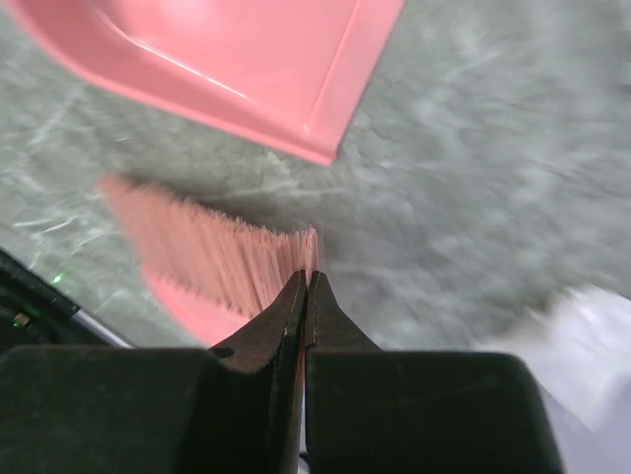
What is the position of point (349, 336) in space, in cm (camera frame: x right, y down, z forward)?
(0.6, 2.3, 8.9)

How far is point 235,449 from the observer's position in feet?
0.163

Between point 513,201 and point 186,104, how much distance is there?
0.491 ft

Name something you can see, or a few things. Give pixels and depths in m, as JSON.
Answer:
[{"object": "pink dustpan", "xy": [227, 49], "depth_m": 0.150}, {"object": "pink brush", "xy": [227, 257], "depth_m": 0.177}]

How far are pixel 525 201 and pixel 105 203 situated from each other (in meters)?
0.210

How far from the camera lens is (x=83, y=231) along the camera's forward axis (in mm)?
214

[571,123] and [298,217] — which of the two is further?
[298,217]

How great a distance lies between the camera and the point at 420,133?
16.6cm

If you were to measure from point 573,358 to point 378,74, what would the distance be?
203 mm

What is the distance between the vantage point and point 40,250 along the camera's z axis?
0.225 meters

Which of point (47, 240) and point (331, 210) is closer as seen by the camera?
point (331, 210)

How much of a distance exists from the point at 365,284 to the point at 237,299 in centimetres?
7.3

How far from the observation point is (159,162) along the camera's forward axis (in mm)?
184

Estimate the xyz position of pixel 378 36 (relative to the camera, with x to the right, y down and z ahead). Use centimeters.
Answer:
(2.1, -7.4, 14.4)

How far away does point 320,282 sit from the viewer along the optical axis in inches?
5.31

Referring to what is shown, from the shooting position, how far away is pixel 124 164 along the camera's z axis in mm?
186

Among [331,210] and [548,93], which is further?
[331,210]

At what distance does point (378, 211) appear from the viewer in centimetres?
19.1
